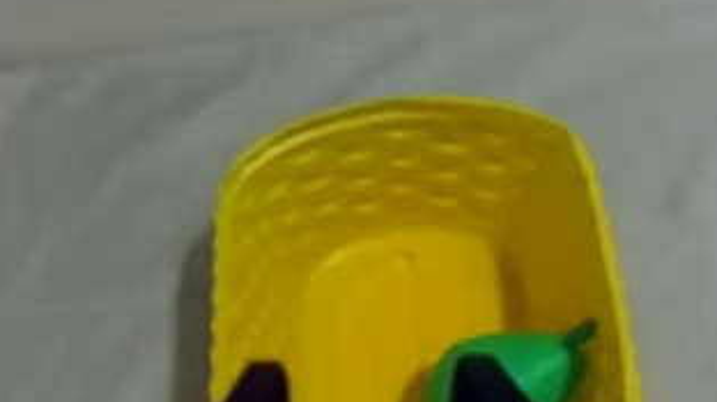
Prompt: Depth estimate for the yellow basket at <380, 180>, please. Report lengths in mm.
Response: 524 mm

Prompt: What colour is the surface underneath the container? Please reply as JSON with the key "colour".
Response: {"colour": "grey"}

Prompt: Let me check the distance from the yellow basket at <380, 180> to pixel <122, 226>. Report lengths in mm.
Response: 192 mm

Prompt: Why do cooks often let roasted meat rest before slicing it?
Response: Resting helps the meat hold on to its juices, so less runs out when it is cut.

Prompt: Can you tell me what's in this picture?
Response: A yellow plastic basket sits on a grey surface with a rounded green object with a stem, like a toy pear, inside it, and the dark tips of a gripper show at the bottom edge.

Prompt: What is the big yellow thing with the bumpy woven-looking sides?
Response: It is a plastic basket.

